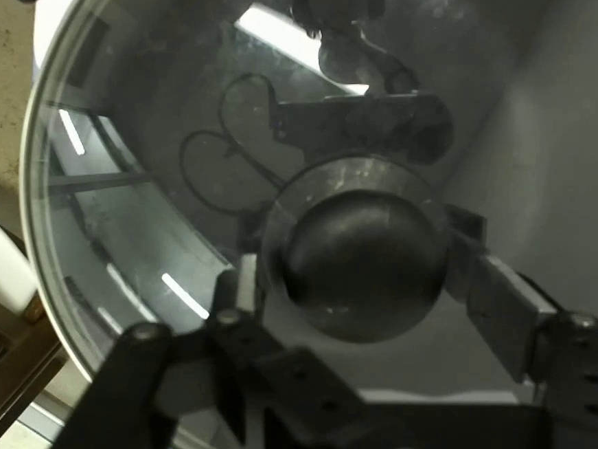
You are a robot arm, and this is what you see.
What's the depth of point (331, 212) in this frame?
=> 5.7 inches.
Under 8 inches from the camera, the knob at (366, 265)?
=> Yes.
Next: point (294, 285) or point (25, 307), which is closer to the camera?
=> Point (294, 285).
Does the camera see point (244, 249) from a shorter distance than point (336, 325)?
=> No.
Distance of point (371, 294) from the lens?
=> 5.9 inches.
